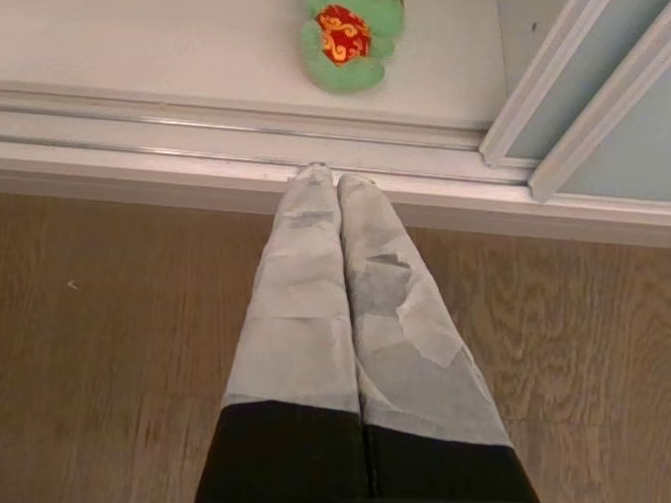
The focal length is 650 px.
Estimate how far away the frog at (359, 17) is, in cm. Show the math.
Physical size ≈ 11.3 cm
Edge pixels: (306, 13), (403, 22)
Apparent size = sqrt((403 - 306)^2 + (22 - 13)^2) = 97 px
Depth = focal length * physical size / apparent size = 650 * 11.3 / 97 = 75.7 cm
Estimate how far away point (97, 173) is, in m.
0.73
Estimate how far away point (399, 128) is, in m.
0.75
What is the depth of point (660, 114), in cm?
56.3
